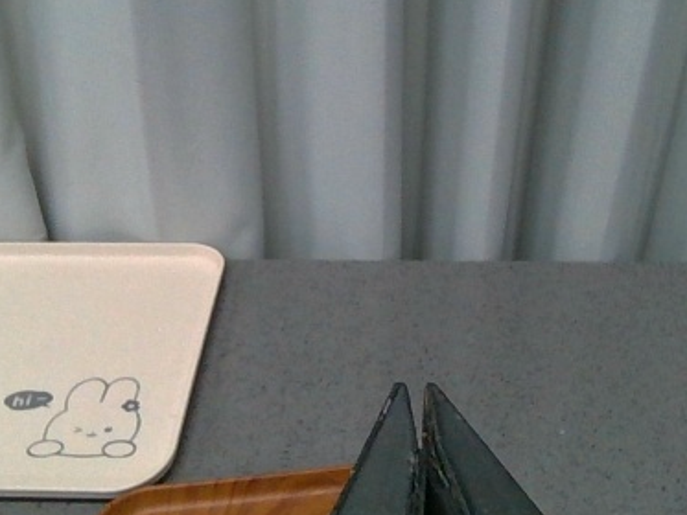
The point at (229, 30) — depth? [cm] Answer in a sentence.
The point at (229, 30) lies at roughly 54.4 cm from the camera.

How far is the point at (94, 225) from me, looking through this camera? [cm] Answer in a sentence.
The point at (94, 225) sits 63.2 cm from the camera.

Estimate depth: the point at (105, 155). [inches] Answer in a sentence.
The point at (105, 155) is at a depth of 23.2 in.

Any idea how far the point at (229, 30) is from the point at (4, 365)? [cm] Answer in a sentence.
The straight-line distance between the point at (229, 30) and the point at (4, 365) is 29.4 cm.

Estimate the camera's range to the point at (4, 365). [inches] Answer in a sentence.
From the viewpoint of this photo, the point at (4, 365) is 20.5 in away.

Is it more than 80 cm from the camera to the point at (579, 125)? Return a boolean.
false

